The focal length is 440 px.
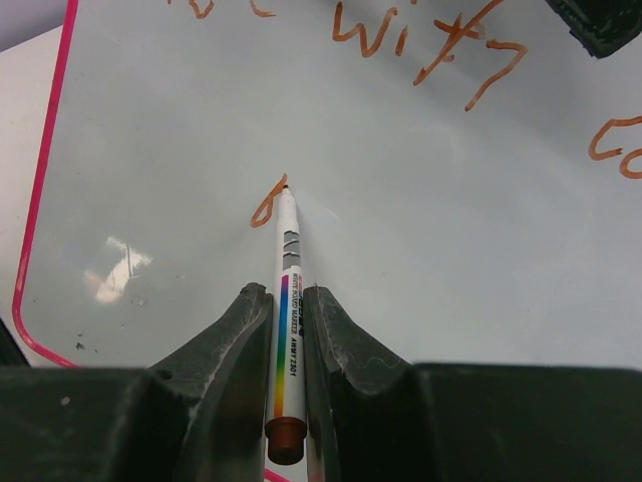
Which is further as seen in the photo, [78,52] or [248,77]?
[78,52]

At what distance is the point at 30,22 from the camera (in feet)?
1.56

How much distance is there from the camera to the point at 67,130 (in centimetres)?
22.6

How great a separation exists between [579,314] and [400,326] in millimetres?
71

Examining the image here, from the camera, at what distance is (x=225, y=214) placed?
21.1cm

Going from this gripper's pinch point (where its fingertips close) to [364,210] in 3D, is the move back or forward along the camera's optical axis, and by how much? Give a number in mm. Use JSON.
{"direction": "forward", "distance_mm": 44}

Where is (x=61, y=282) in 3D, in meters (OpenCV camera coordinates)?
(-0.154, 0.025, 0.248)

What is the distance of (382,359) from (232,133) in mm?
149

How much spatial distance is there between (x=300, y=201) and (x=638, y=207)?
0.444 ft

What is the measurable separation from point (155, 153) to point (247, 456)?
17.8 centimetres

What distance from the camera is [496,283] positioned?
18.7 cm

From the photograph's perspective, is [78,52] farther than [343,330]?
Yes

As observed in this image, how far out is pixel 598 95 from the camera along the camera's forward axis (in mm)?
174

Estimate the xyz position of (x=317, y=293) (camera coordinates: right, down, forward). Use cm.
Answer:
(-0.1, 1.5, 12.8)

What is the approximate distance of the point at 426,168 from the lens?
0.609 feet

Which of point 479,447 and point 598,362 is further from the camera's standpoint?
point 598,362

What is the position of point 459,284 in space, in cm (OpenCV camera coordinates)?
(5.9, 1.9, 19.0)

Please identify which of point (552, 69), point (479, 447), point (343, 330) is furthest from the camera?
point (552, 69)

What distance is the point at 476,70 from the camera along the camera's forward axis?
0.18m

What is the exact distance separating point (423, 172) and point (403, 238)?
0.03 meters

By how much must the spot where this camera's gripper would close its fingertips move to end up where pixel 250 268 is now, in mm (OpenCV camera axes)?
(-23, -4, 64)

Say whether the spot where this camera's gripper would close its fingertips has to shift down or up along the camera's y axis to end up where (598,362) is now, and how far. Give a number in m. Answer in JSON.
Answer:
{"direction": "down", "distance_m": 0.031}

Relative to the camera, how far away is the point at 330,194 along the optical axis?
19.5cm

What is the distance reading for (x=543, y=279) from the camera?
0.602 ft

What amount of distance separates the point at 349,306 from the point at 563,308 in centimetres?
8.8

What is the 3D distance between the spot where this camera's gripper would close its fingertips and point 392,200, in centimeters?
6.9

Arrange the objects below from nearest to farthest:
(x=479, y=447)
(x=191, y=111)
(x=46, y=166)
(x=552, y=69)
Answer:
(x=479, y=447)
(x=552, y=69)
(x=191, y=111)
(x=46, y=166)
